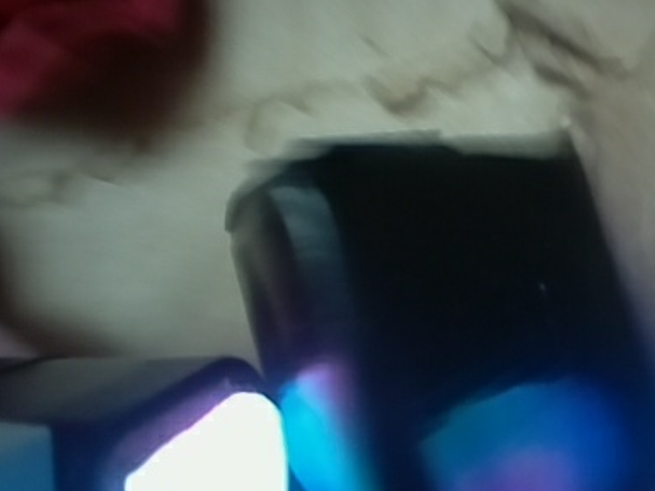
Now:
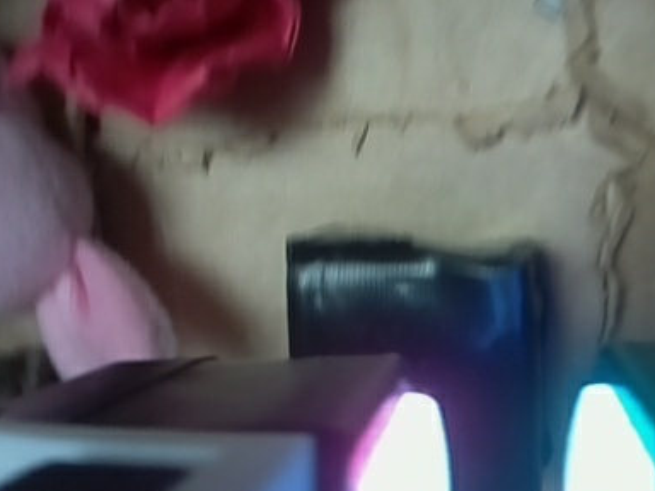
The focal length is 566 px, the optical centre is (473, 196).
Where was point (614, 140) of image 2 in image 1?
[559, 71]
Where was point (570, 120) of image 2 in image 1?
[502, 58]
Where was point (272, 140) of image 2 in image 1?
[140, 149]
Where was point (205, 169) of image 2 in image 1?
[57, 199]
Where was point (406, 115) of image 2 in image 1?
[306, 88]
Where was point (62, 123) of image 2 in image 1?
out of view
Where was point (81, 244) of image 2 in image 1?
out of view
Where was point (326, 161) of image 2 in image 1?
[212, 160]
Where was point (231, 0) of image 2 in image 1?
out of view
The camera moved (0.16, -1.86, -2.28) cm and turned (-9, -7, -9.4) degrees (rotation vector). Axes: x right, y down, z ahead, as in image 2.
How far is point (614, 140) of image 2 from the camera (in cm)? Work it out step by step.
In image 1: (559, 71)
Lens distortion: small
Corrected for the turn = (559, 71) rotated by (9, 7, 9.4) degrees = (666, -8)
Shift in y = -8 - 140 = -148 px
Pixels from centre = -8 - 196 = -204 px
Depth = (focal length * move down - pixels from centre * move ahead) / shift = (566 * (-1.86) - (-204) * (-2.28)) / (-148) = (-1052.76 - 465.12) / (-148) = -1517.88 / (-148) = 10.3 cm
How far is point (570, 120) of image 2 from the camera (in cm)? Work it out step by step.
In image 1: (502, 58)
Lens distortion: small
Corrected for the turn = (502, 58) rotated by (9, 7, 9.4) degrees = (607, -31)
Shift in y = -31 - 120 = -151 px
Pixels from centre = -31 - 196 = -227 px
Depth = (focal length * move down - pixels from centre * move ahead) / shift = (566 * (-1.86) - (-227) * (-2.28)) / (-151) = (-1052.76 - 517.56) / (-151) = -1570.32 / (-151) = 10.4 cm
